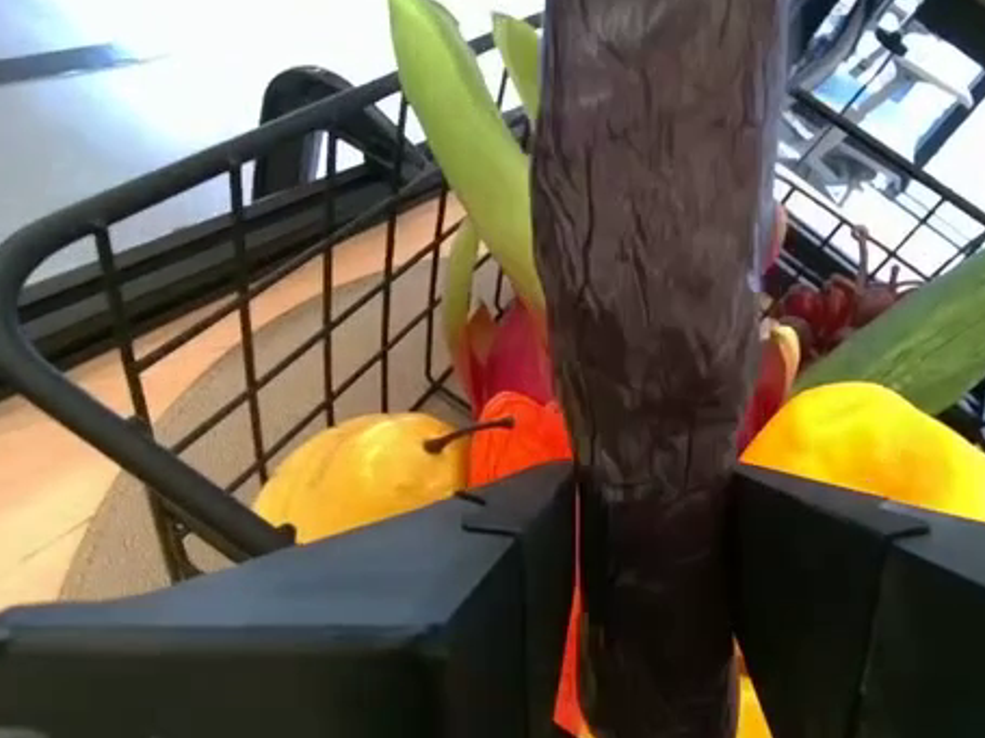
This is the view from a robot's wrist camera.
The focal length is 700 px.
How should I move, left or right, to get my gripper in line with the cucumber?
1. right
2. left
=> 1
What's the remaining forward stroke to the cucumber?
1. 8.1 cm
2. 15.2 cm
=> 2
